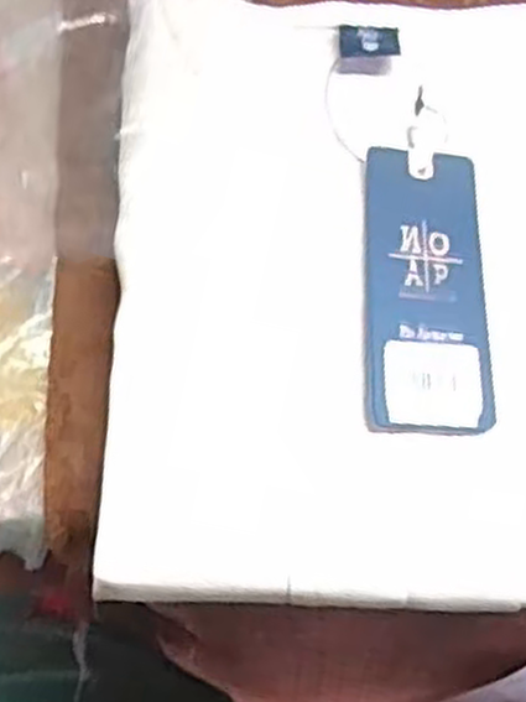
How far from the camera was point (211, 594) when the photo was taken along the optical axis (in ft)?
1.084

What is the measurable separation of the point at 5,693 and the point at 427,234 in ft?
0.991

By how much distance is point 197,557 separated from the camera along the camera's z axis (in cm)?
33.4

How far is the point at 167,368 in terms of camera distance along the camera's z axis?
0.368 metres

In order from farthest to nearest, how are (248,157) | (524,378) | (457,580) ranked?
(248,157) > (524,378) > (457,580)

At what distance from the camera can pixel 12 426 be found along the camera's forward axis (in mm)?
375

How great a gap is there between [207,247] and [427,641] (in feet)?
0.884

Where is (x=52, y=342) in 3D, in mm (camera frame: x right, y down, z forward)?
(-81, -3, 388)

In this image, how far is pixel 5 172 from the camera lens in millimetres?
430

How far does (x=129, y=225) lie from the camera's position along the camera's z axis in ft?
1.278

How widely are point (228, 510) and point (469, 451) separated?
88 mm

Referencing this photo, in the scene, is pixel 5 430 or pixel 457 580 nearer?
pixel 457 580

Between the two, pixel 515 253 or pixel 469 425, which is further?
pixel 515 253

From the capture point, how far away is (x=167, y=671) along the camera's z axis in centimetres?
57.0

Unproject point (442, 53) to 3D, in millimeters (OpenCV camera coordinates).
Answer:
(75, -123, 426)

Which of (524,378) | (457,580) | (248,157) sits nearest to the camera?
(457,580)

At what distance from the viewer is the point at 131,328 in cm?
37.2

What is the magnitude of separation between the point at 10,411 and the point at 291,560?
12.4cm

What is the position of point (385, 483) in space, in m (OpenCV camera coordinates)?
(0.043, 0.046, 0.342)

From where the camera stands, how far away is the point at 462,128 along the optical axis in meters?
0.410

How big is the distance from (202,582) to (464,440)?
10.6 centimetres

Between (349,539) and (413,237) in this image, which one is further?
(413,237)
